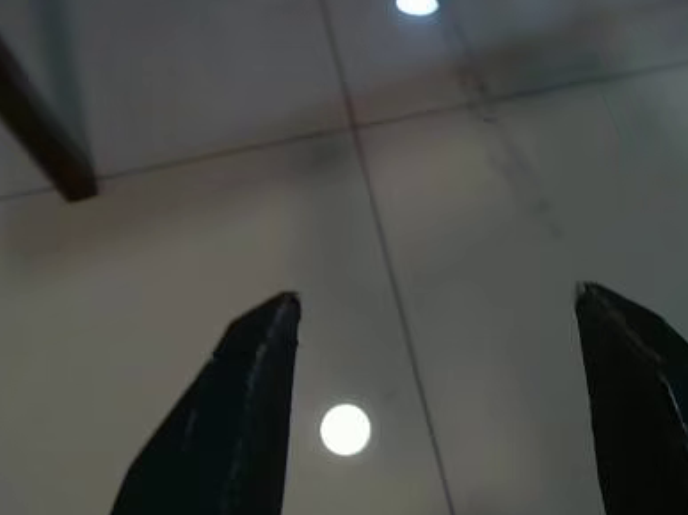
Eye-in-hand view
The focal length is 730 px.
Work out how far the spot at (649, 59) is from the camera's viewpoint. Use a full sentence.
The camera is separated from the spot at (649, 59) by 95.1 centimeters.
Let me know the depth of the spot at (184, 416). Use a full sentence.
The camera is separated from the spot at (184, 416) by 8.2 centimeters.
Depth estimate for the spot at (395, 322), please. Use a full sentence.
The photo places the spot at (395, 322) at a depth of 82.2 centimeters.
